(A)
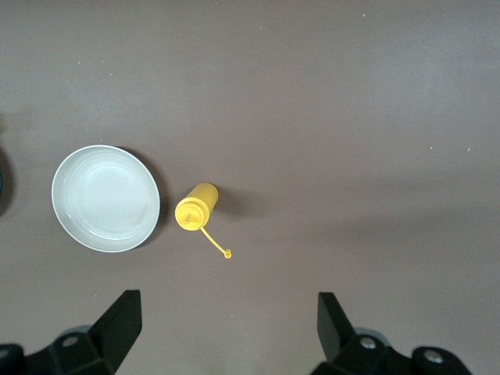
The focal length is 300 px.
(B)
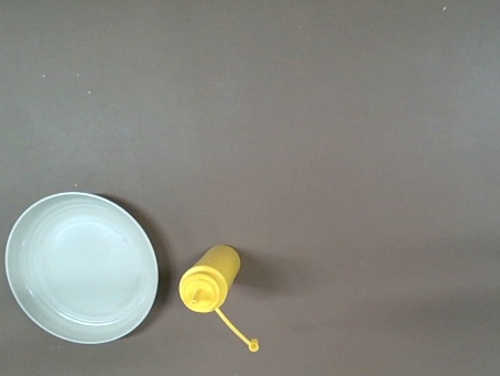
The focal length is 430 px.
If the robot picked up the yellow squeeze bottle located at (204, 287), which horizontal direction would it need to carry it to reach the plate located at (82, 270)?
Left.

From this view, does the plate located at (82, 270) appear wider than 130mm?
Yep.

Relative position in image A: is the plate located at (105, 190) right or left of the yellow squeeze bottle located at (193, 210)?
Left.

